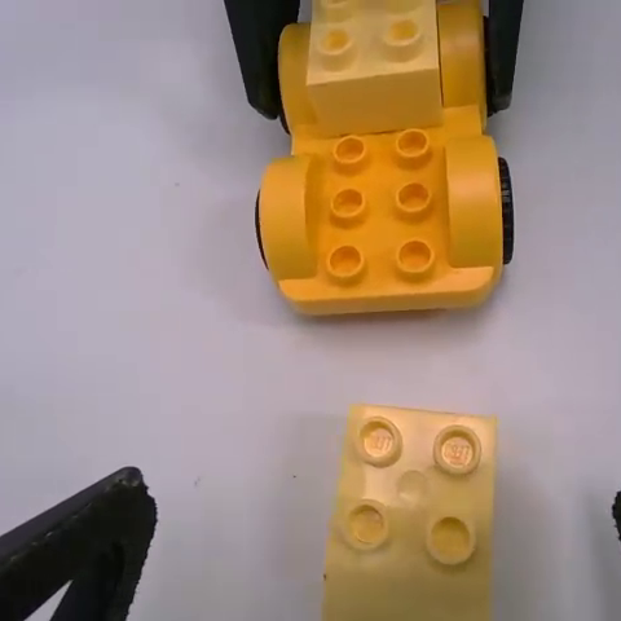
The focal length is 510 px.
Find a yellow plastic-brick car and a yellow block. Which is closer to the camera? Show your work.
Yellow plastic-brick car: pixel (386, 212), depth ≈ 12.5 cm
Yellow block: pixel (409, 542), depth ≈ 9.8 cm
Comparison: 9.8 < 12.5
Closer: yellow block
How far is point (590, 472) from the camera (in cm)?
11.6
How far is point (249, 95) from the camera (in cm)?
13.9
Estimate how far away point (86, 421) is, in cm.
13.7
